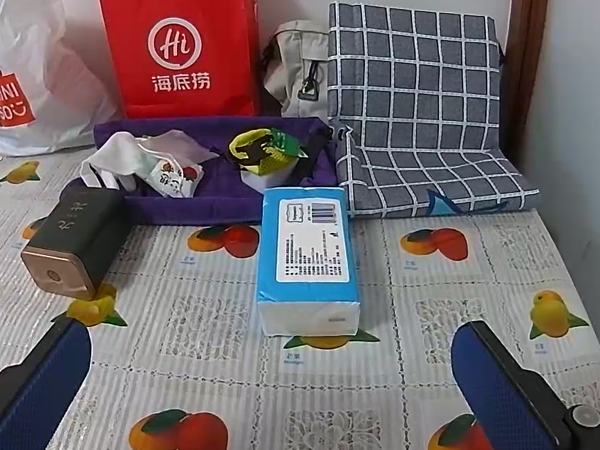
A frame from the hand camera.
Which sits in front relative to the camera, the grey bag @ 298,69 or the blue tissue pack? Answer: the blue tissue pack
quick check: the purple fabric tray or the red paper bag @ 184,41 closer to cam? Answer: the purple fabric tray
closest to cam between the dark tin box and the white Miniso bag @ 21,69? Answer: the dark tin box
